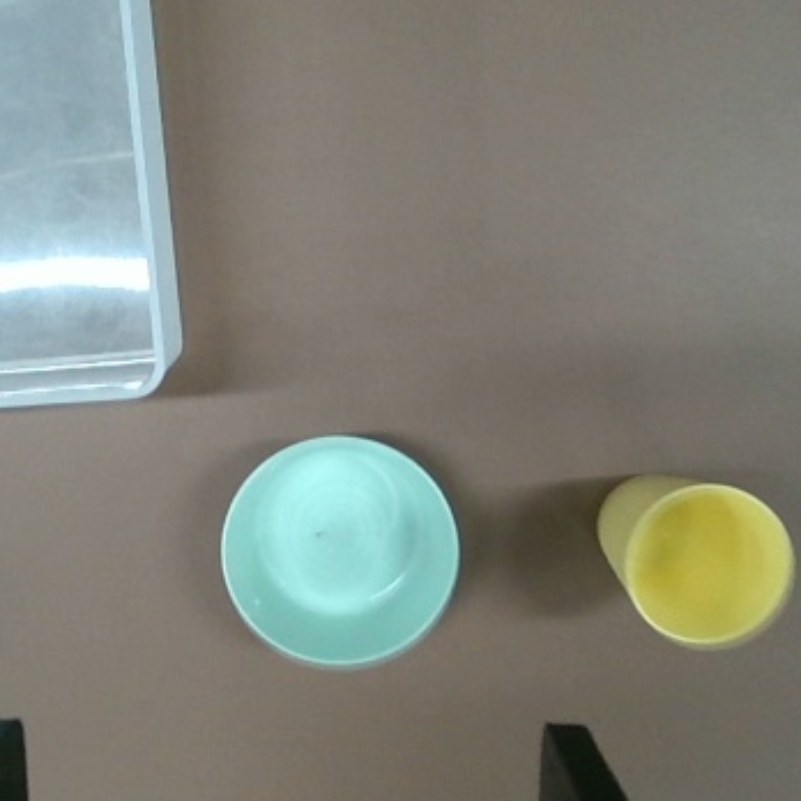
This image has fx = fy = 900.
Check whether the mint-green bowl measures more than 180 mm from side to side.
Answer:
No.
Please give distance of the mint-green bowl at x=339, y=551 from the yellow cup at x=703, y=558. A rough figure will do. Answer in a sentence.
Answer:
The mint-green bowl at x=339, y=551 and the yellow cup at x=703, y=558 sit about 192 mm from each other.
